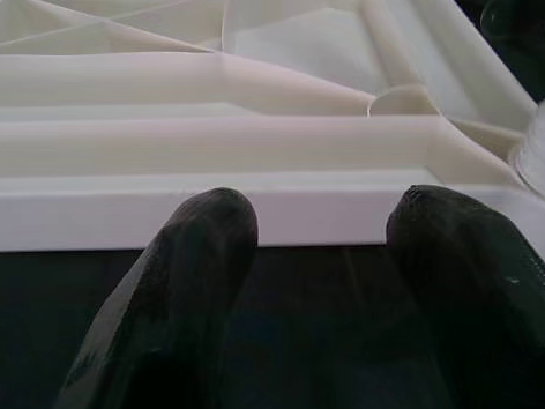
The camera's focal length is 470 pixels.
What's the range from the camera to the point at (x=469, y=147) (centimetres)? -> 16.8
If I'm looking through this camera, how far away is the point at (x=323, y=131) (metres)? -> 0.172
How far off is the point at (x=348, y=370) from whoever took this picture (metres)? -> 0.158
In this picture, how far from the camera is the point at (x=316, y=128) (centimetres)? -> 17.2
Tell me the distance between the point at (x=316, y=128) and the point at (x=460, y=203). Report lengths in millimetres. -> 96
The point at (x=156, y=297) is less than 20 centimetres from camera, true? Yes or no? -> yes
